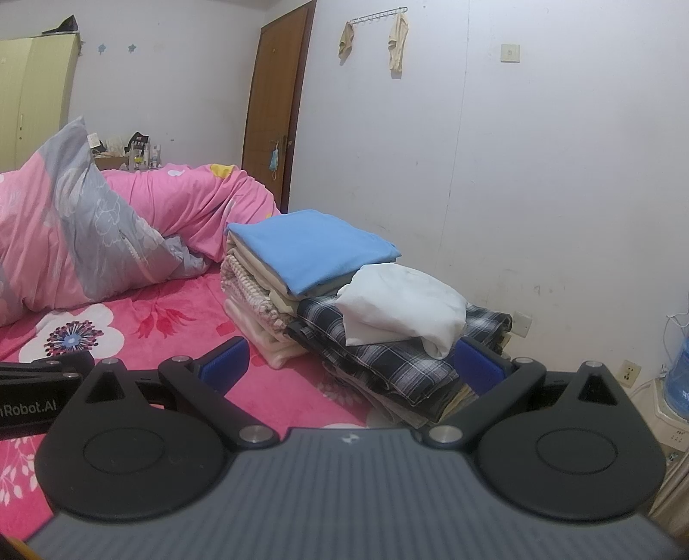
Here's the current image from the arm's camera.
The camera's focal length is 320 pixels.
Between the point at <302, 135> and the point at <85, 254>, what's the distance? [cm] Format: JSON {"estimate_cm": 181.5}
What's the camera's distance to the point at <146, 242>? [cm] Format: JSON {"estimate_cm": 59.9}
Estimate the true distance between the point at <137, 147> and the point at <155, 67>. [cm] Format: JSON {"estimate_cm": 74.7}
